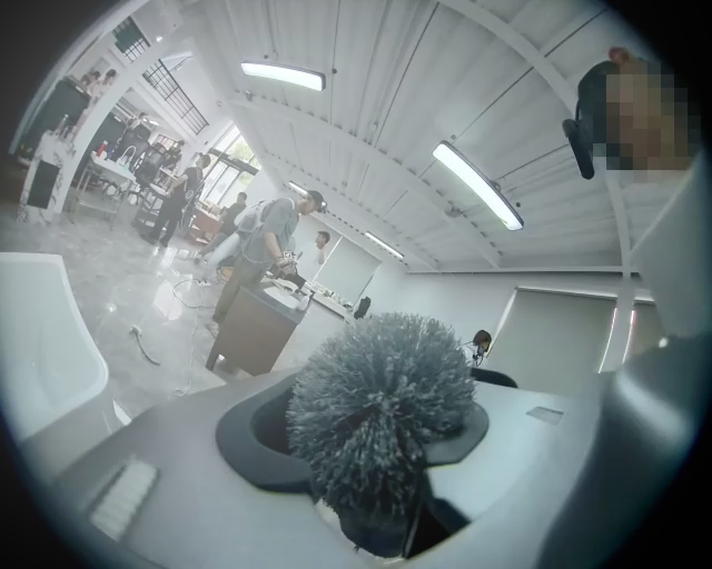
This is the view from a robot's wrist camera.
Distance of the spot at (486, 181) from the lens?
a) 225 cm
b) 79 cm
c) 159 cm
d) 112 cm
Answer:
d
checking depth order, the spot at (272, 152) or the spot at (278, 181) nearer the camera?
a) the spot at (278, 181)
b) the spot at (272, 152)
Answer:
b
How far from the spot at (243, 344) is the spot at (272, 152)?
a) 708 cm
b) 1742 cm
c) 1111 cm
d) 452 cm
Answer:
d
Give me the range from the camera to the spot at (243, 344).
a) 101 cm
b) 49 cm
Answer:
a
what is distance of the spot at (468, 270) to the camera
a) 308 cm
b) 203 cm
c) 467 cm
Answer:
a
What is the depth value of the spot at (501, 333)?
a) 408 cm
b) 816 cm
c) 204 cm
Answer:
c
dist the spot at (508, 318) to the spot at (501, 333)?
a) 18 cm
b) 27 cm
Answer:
b
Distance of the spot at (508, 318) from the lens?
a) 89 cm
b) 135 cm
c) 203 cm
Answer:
c
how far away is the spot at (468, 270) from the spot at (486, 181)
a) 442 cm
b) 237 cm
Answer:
b
